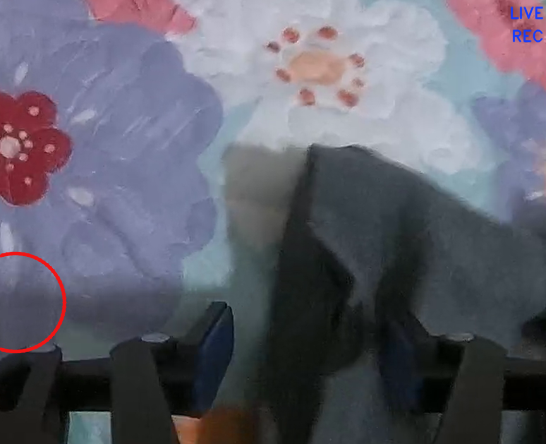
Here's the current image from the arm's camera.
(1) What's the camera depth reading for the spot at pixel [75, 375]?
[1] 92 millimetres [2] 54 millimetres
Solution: 1
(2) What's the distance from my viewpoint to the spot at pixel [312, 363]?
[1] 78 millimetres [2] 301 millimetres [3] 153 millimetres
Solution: 3
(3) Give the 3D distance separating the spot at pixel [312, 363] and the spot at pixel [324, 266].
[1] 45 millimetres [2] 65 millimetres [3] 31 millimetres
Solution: 3
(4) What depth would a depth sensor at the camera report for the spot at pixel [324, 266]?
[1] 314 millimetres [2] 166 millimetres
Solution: 2
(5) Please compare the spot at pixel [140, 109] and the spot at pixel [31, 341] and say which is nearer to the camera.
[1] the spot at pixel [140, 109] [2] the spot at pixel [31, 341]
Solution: 2
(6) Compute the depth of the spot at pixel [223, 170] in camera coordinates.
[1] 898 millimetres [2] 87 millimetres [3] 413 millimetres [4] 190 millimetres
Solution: 4
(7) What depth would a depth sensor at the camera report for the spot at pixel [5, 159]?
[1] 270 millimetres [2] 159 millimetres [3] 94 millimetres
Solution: 2
